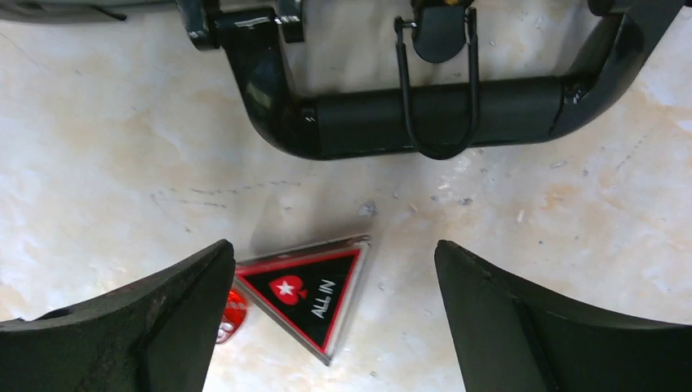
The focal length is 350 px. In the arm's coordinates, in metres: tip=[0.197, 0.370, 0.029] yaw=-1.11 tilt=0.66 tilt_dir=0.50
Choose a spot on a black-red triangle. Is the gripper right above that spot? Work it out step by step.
Black-red triangle: at (306, 289)
Spot straight below the gripper: (338, 238)
Gap right in the picture ≈ -0.014 m
Gap up in the picture ≈ -0.024 m
Picture right, in the arm's axes = (cos(yaw), sin(yaw)) = (cos(-1.11), sin(-1.11)) = (0.445, -0.896)
Picture up, in the arm's axes = (-sin(yaw), cos(yaw)) = (0.896, 0.445)
Move = gap right × picture right + gap up × picture up = -0.014 × (0.445, -0.896) + (-0.024) × (0.896, 0.445) = (-0.028, 0.002) m
Goal = tip + move = (0.197, 0.370) + (-0.028, 0.002) = (0.169, 0.372) m
Distance to move = √((-0.028)² + 0.002²) = 0.028 m
Lined up (within 0.02 m)? 0.028 ≥ 0.02, so no
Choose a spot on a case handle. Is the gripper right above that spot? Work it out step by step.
Case handle: at (432, 122)
Spot straight below the gripper: (338, 238)
Gap right in the picture ≈ 0.035 m
Gap up in the picture ≈ 0.052 m
Picture right, in the arm's axes = (cos(yaw), sin(yaw)) = (cos(-1.11), sin(-1.11)) = (0.445, -0.896)
Picture up, in the arm's axes = (-sin(yaw), cos(yaw)) = (0.896, 0.445)
Move = gap right × picture right + gap up × picture up = 0.035 × (0.445, -0.896) + 0.052 × (0.896, 0.445) = (0.062, -0.008) m
Goal = tip + move = (0.197, 0.370) + (0.062, -0.008) = (0.259, 0.362) m
Distance to move = √(0.062² + (-0.008)²) = 0.063 m
Lined up (within 0.02 m)? 0.063 ≥ 0.02, so no
